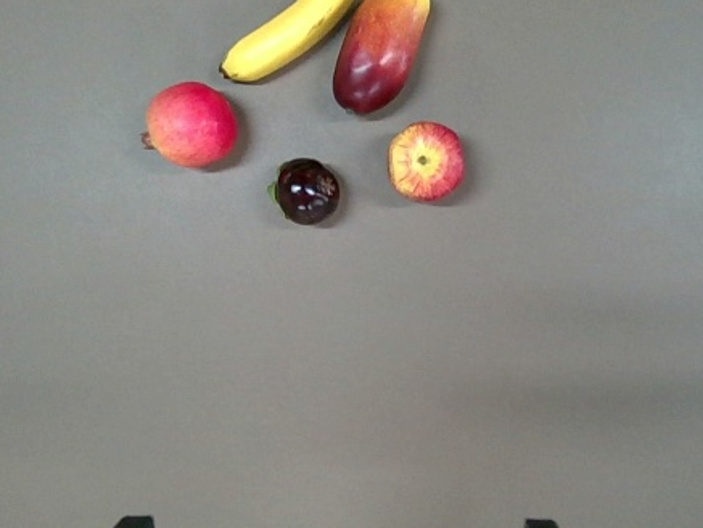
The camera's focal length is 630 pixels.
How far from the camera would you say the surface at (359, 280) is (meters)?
0.625
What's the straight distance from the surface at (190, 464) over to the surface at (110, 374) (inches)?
5.0
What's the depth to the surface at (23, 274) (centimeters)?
66.2
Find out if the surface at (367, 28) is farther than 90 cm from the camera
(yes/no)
no
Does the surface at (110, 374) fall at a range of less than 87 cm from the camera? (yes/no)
yes
